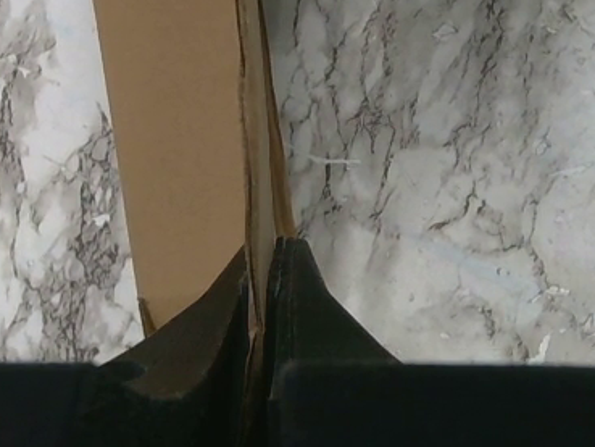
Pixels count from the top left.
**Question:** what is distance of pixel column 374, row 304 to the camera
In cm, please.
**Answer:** Roughly 30.7 cm.

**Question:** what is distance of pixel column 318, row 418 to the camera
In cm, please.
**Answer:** Roughly 3.3 cm.

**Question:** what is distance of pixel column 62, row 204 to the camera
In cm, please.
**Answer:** Roughly 32.5 cm.

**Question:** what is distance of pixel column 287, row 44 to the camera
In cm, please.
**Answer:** Roughly 29.9 cm.

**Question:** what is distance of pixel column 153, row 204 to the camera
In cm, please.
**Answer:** Roughly 23.4 cm.

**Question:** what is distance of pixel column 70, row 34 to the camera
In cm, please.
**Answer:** Roughly 31.4 cm.

